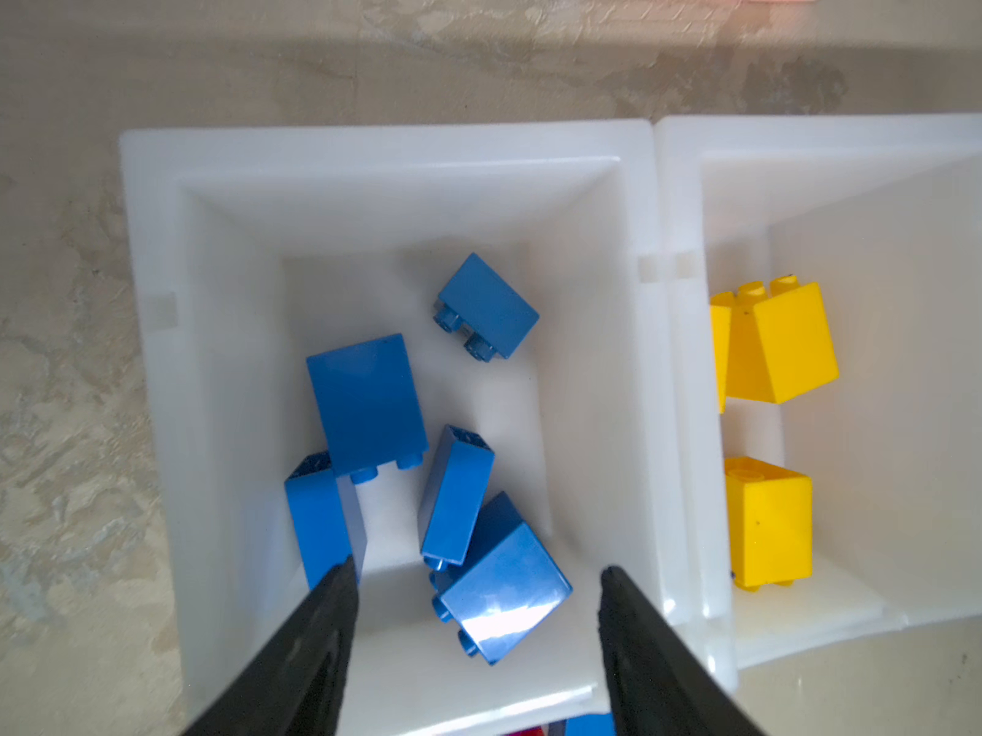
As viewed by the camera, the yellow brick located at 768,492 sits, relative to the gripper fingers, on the right.
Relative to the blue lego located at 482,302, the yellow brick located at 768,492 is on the right in the image.
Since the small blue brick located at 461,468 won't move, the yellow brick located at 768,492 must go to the left in the image to meet it.
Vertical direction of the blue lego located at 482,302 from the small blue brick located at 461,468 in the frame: up
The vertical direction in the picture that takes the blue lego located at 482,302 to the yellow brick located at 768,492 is down.
